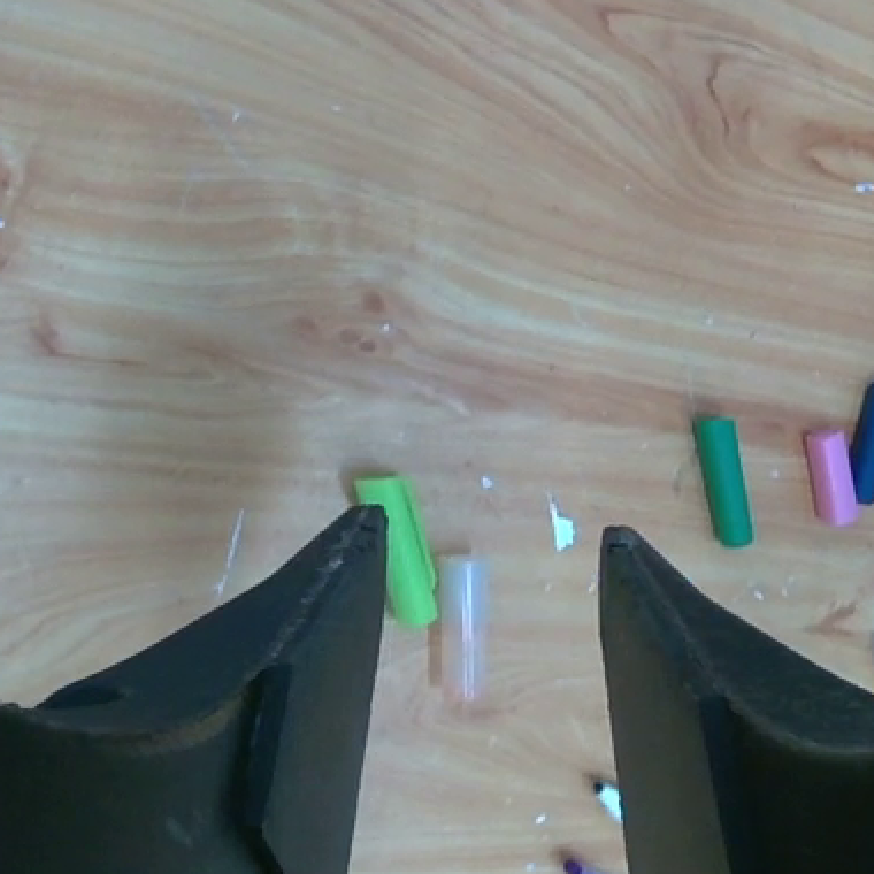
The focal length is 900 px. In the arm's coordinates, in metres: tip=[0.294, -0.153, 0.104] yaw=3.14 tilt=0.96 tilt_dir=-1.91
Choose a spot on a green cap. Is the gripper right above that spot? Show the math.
Green cap: pixel (412, 569)
Spot straight below the gripper: (340, 499)
Offset right in the picture ≈ 0.018 m
Offset up in the picture ≈ -0.018 m
Picture right, in the arm's axes = (cos(yaw), sin(yaw)) = (cos(3.14), sin(3.14)) = (-1.000, 0.002)
Picture up, in the arm's axes = (-sin(yaw), cos(yaw)) = (-0.002, -1.000)
Move = offset right × picture right + offset up × picture up = 0.018 × (-1.000, 0.002) + (-0.018) × (-0.002, -1.000) = (-0.018, 0.018) m
New position = tip + move = (0.294, -0.153) + (-0.018, 0.018) = (0.276, -0.135) m
Distance to move = √((-0.018)² + 0.018²) = 0.025 m
Lined up (within 0.02 m)? 0.025 ≥ 0.02, so no
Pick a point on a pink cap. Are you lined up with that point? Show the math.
Pink cap: pixel (826, 445)
Spot straight below the gripper: (340, 499)
Offset right in the picture ≈ 0.157 m
Offset up in the picture ≈ 0.016 m
Picture right, in the arm's axes = (cos(yaw), sin(yaw)) = (cos(3.14), sin(3.14)) = (-1.000, 0.002)
Picture up, in the arm's axes = (-sin(yaw), cos(yaw)) = (-0.002, -1.000)
Move = offset right × picture right + offset up × picture up = 0.157 × (-1.000, 0.002) + 0.016 × (-0.002, -1.000) = (-0.157, -0.016) m
New position = tip + move = (0.294, -0.153) + (-0.157, -0.016) = (0.137, -0.169) m
Distance to move = √((-0.157)² + (-0.016)²) = 0.158 m
Lined up (within 0.02 m)? 0.158 ≥ 0.02, so no
